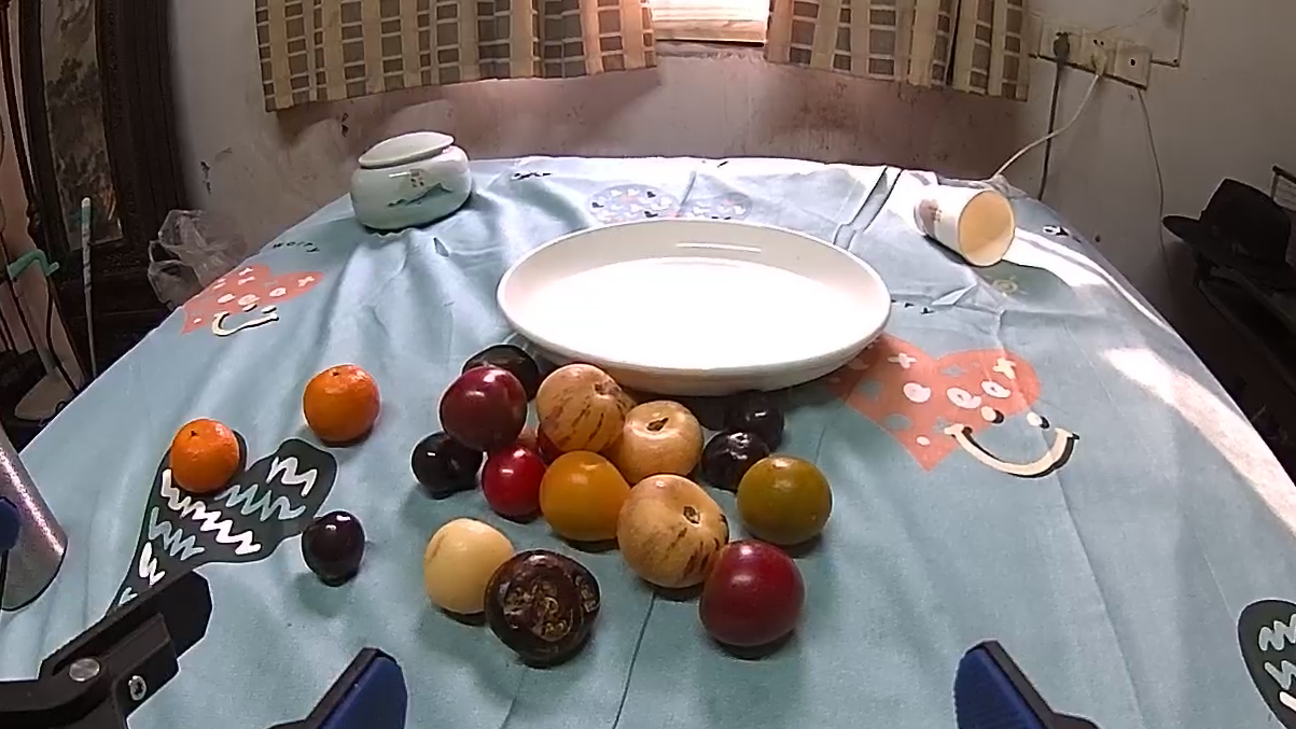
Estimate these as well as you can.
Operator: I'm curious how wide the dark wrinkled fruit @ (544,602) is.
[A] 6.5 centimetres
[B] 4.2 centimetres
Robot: B
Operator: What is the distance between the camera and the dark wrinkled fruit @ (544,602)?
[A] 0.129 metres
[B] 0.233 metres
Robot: B
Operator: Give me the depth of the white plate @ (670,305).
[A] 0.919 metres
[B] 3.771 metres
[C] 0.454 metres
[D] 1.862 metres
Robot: C
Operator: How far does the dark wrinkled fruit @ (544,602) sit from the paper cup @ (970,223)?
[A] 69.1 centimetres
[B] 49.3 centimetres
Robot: B
